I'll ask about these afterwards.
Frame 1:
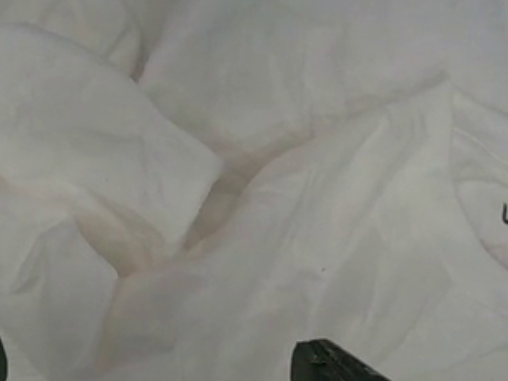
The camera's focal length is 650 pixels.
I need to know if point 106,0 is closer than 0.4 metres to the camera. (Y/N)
Y
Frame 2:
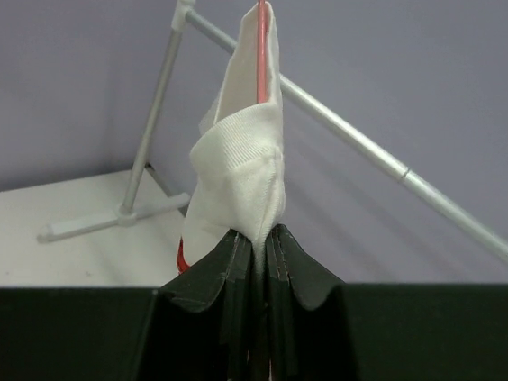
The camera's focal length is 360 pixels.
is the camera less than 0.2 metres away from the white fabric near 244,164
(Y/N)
Y
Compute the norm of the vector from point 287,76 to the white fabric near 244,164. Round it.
The distance is about 0.59 metres.
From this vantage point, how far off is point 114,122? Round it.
It's roughly 0.93 metres from the lens.
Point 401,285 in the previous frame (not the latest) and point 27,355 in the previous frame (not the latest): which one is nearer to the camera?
Point 27,355 in the previous frame (not the latest).
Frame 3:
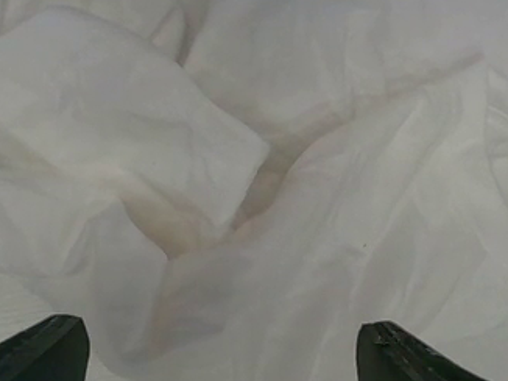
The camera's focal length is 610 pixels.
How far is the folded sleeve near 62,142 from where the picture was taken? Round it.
It's about 0.24 metres away.
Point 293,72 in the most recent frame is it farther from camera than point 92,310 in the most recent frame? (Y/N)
Y
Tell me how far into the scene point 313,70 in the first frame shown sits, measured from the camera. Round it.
Roughly 0.30 metres.
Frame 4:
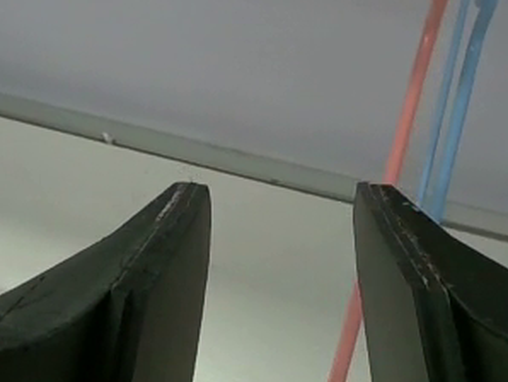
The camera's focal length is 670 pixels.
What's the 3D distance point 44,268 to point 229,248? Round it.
~0.17 metres
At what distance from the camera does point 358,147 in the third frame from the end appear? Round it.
Approximately 0.40 metres.
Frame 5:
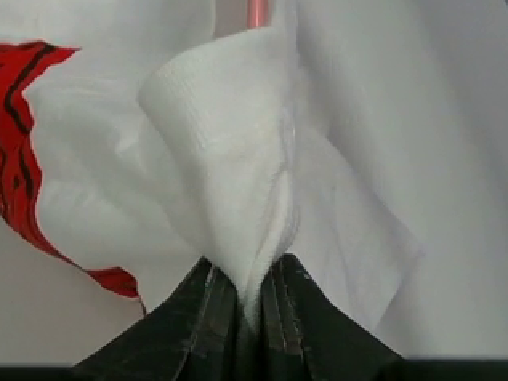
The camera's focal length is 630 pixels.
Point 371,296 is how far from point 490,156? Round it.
I get 0.19 metres.
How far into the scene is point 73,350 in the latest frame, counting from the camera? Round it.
Somewhere near 0.43 metres.
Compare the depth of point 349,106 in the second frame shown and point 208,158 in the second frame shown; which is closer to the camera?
The nearer one is point 208,158 in the second frame shown.
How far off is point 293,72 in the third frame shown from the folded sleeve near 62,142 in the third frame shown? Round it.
Roughly 0.10 metres.
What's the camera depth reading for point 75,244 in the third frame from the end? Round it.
0.23 metres, roughly.
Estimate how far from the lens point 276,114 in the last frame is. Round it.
Estimated at 0.14 metres.
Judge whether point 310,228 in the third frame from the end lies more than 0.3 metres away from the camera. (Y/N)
N
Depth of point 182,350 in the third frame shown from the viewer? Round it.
About 0.22 metres.
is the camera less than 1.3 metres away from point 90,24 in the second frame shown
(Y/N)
Y
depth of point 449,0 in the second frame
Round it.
0.48 metres or so.
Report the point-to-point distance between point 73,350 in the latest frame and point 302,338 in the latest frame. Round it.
It's about 0.38 metres.
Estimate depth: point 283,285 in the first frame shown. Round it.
Its depth is about 0.29 metres.
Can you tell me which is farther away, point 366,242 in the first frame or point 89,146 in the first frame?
Point 366,242 in the first frame is the more distant one.
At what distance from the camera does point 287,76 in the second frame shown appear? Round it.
Depth: 0.68 metres.
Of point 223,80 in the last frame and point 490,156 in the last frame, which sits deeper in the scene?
Point 490,156 in the last frame is deeper.
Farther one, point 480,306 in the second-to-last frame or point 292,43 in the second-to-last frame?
Point 292,43 in the second-to-last frame is farther.
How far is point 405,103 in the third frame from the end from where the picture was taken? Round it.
Point 405,103 in the third frame from the end sits about 0.29 metres away.
